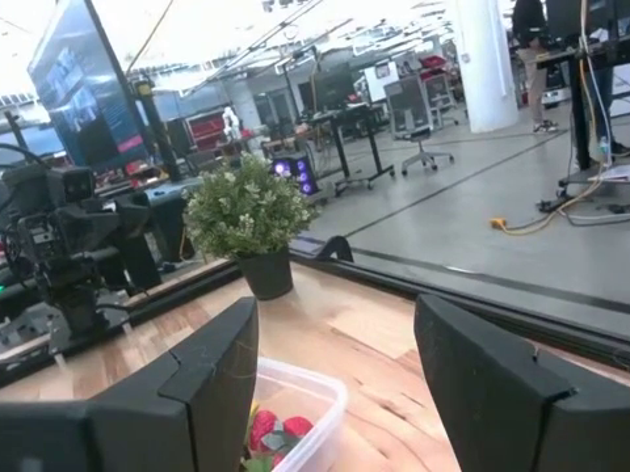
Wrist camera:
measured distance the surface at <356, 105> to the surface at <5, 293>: 4595 mm
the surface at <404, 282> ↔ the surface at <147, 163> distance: 831 mm
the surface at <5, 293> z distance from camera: 972 mm
